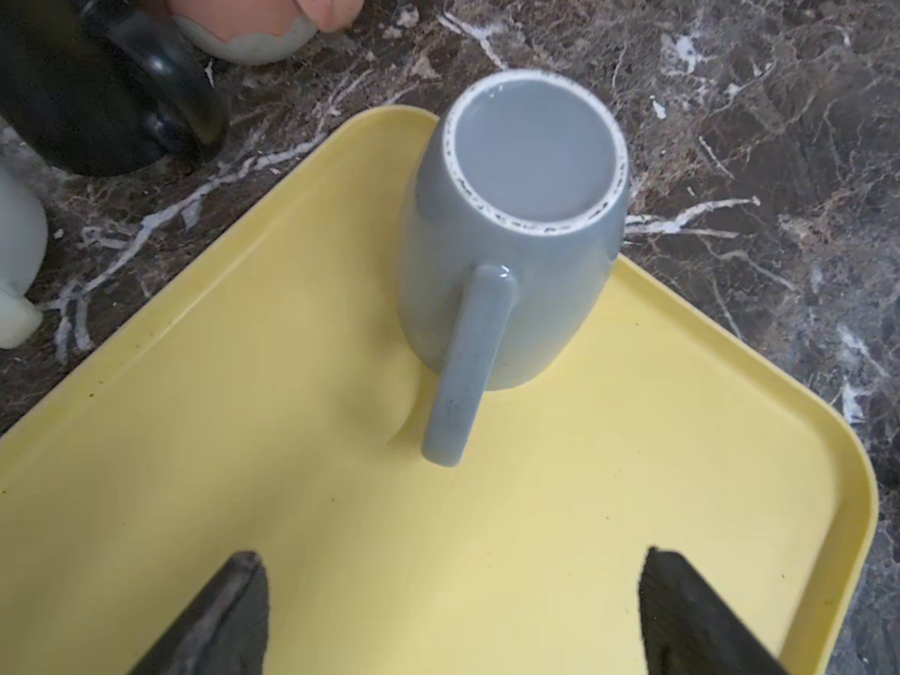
<question>Say someone nudges the yellow tray at (234, 430) straight toward the middle of the picture. Would it slide right or left?</question>
<answer>Right</answer>
<question>For someone facing the lens head-on, which arm, left or right, would have to reach across their body to touch the yellow tray at (234, 430)?</question>
<answer>Left</answer>
